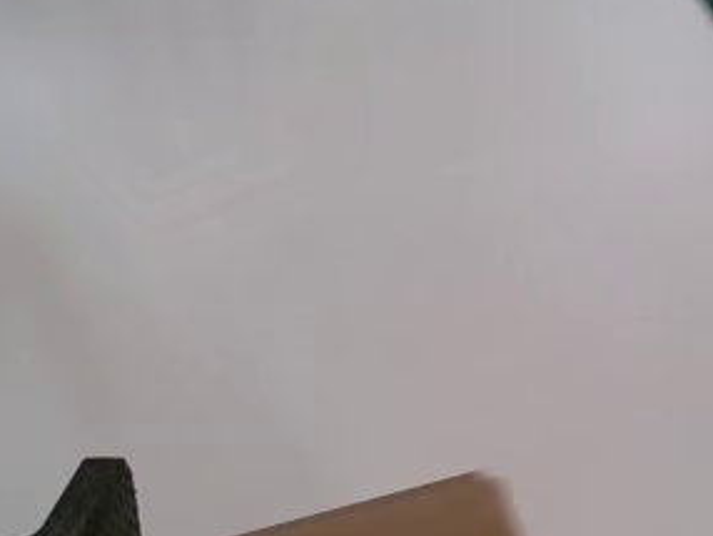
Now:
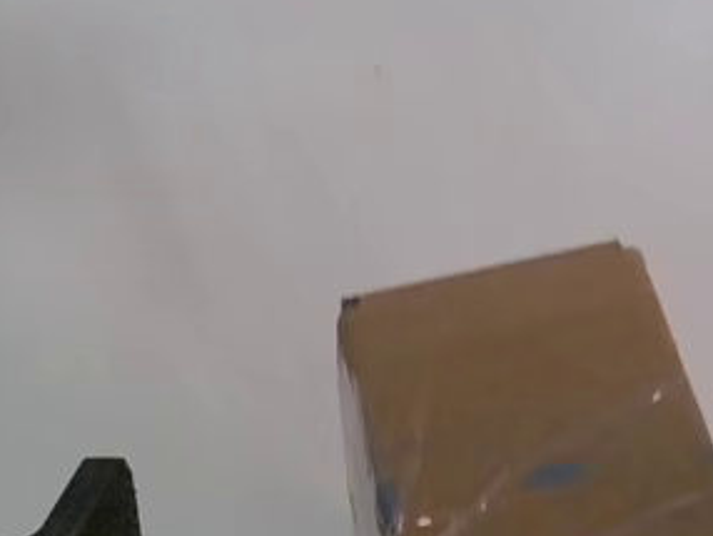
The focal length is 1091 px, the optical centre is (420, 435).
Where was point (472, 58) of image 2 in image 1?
[393, 216]
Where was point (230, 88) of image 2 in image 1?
[160, 252]
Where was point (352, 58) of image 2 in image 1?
[278, 220]
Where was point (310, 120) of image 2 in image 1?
[238, 281]
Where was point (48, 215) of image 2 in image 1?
out of view
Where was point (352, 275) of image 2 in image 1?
[282, 432]
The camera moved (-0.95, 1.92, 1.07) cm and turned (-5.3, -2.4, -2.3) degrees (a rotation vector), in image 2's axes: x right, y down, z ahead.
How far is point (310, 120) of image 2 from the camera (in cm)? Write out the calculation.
In image 1: (238, 281)
Lens distortion: small
Corrected for the turn = (238, 281) rotated by (5.3, 2.4, 2.3) degrees = (290, 171)
Disparity in y = 171 - 120 = 51 px
Pixels from centre = 171 - 435 = -264 px
Depth = (focal length * move down - pixels from centre * move ahead) / disparity = (1091 * 1.92 - (-264) * 1.07) / 51 = (2094.72 - (-282.48)) / 51 = 2377.2 / 51 = 46.6 cm
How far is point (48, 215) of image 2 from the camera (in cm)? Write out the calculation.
In image 1: out of view, so can't triangulate
Depth by eye ≈ 43.8 cm
